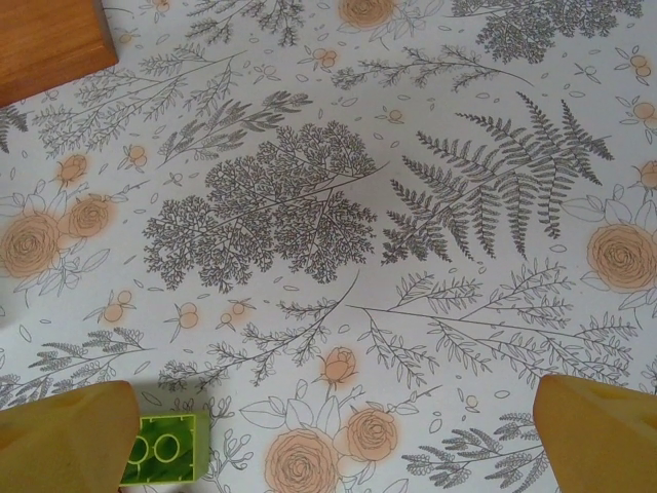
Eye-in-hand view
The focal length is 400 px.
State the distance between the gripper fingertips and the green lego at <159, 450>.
around 6.1 inches
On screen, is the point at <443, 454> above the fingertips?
no
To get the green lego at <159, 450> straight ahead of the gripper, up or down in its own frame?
down
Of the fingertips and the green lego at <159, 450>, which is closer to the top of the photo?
the fingertips
